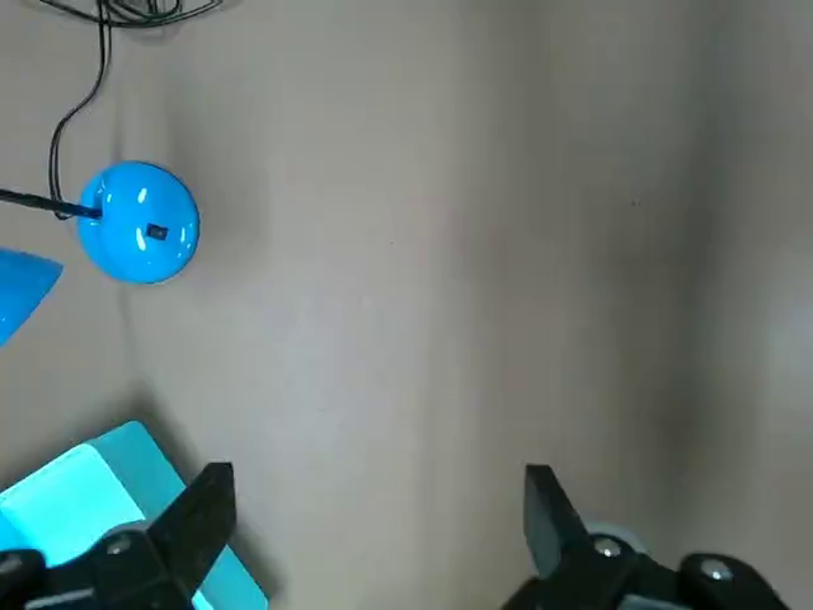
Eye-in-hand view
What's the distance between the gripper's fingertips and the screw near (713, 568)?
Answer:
around 3.6 in
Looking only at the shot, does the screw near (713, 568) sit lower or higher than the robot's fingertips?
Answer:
lower
